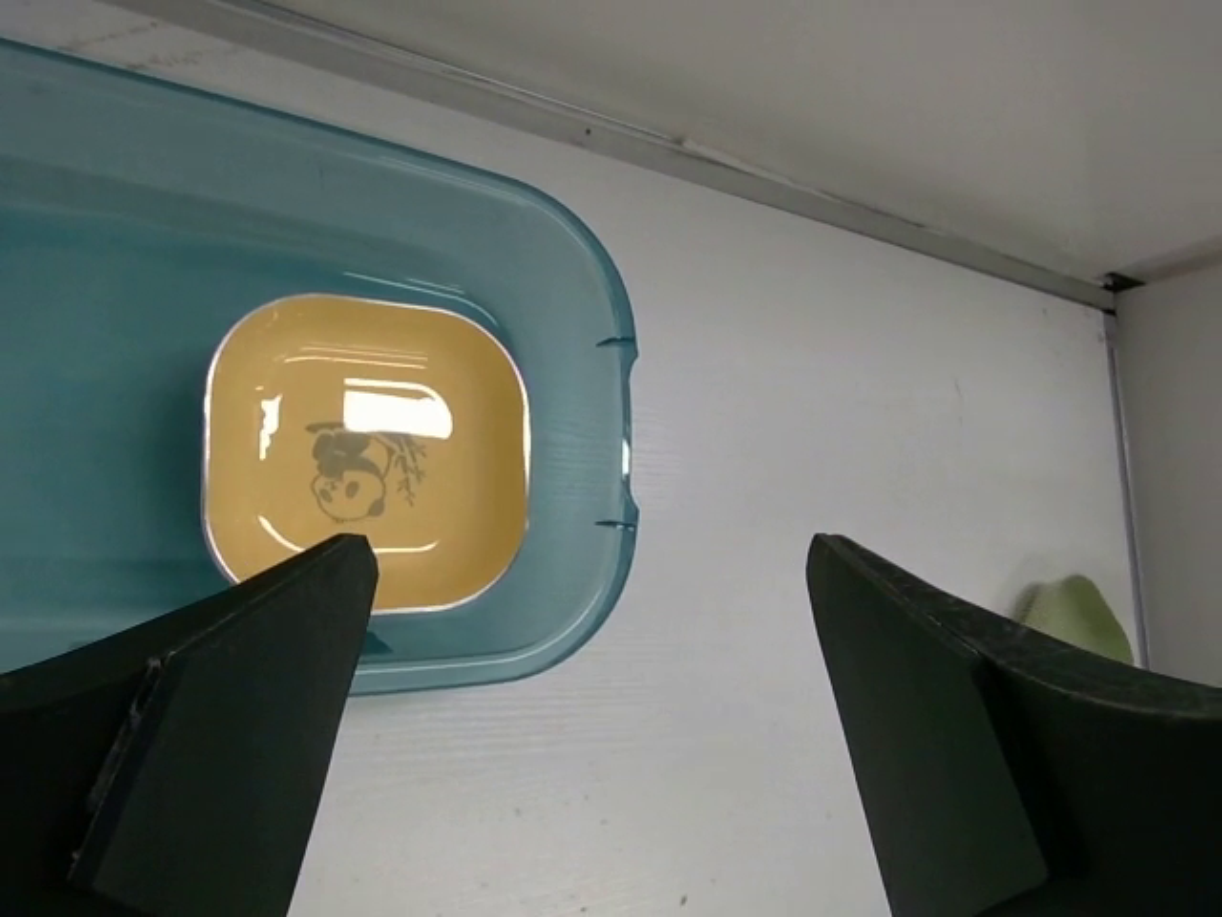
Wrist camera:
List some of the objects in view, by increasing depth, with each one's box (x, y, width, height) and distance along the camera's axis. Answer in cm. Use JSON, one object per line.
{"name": "teal plastic bin", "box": [0, 42, 638, 651], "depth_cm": 37.1}
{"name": "yellow plastic bowl", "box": [202, 294, 327, 317], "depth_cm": 37.3}
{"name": "green object", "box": [1016, 575, 118, 90], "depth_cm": 70.5}

